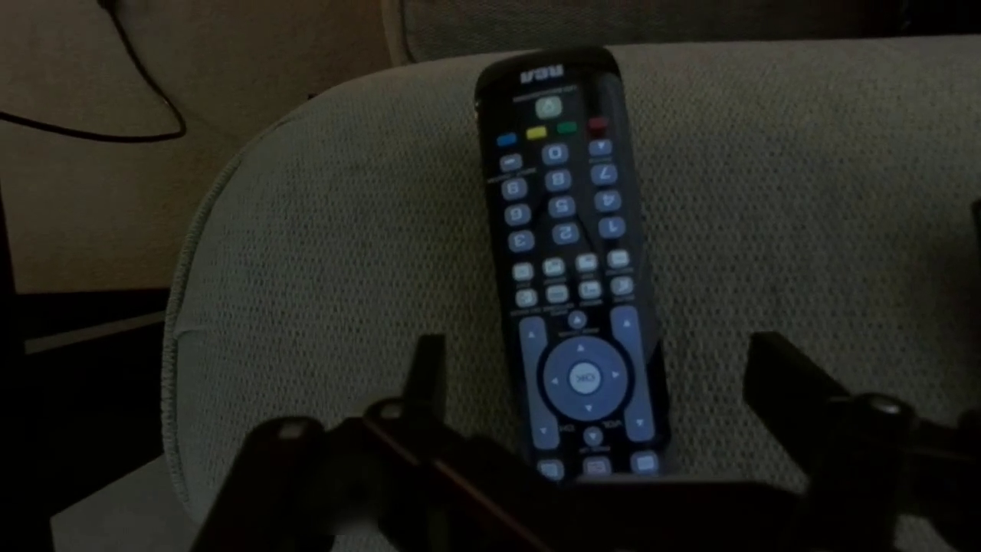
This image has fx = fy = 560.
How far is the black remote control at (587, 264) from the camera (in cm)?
17.4
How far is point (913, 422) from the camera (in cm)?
11.0
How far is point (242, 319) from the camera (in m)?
0.224
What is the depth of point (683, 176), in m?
0.206
